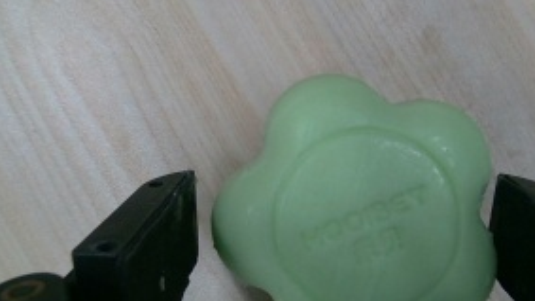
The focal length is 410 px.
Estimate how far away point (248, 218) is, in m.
0.087
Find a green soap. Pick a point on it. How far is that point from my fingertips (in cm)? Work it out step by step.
Where the fingertips would meet: at (334, 188), depth: about 11.2 cm
Green soap: at (350, 231), depth: about 8.5 cm
Forward = object depth - fingertip depth = 8.5 - 11.2 = -2.7 cm
Right of the fingertips: about 0.1 cm
Down from the fingertips: about 0.7 cm
Straight-line distance = sqrt(forward^2 + right^2 + down^2) = sqrt((-2.7)^2 + 0.1^2 + 0.7^2) = 2.8 cm
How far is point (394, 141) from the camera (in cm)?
8.5
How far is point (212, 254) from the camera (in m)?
0.120
